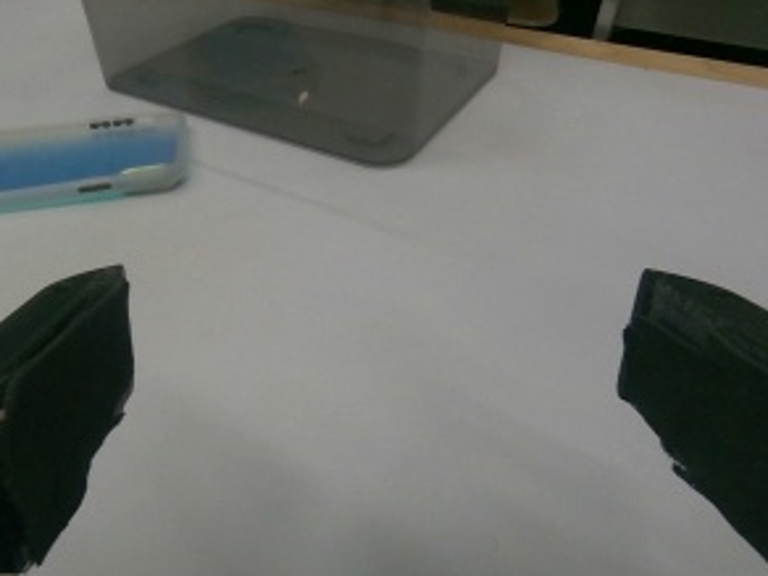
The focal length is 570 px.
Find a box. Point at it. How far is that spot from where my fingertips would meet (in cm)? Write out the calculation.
Where the fingertips would meet: at (362, 308), depth ≈ 11.2 cm
Box: at (303, 46), depth ≈ 27.5 cm
Ahead = object depth - fingertip depth = 27.5 - 11.2 = 16.3 cm
Right of the fingertips ≈ -1.5 cm
Down from the fingertips ≈ -11.5 cm
Distance = sqrt(ahead^2 + right^2 + down^2) = sqrt(16.3^2 + (-1.5)^2 + (-11.5)^2) = 20.0 cm
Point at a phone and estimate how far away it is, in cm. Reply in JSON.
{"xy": [9, 169], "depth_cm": 30.2}
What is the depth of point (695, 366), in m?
0.07
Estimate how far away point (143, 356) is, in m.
0.21
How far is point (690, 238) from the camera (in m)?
0.25
